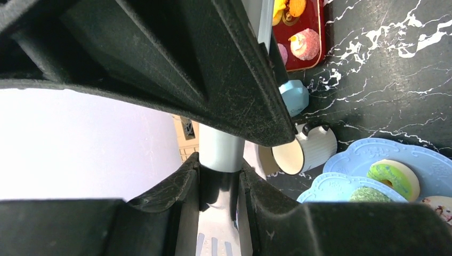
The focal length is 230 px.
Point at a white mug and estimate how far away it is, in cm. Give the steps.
Position in the image: (301, 154)
Opposite edges: (275, 162), (333, 133)
Span in the image = sqrt((333 - 275)^2 + (162 - 133)^2) = 65 px
Actual span: about 12.1 cm
Depth = focal length * actual span / span in the image = 230 * 12.1 / 65 = 42.8 cm
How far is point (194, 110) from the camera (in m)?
0.08
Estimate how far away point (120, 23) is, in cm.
6.8
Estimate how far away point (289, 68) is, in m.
0.50
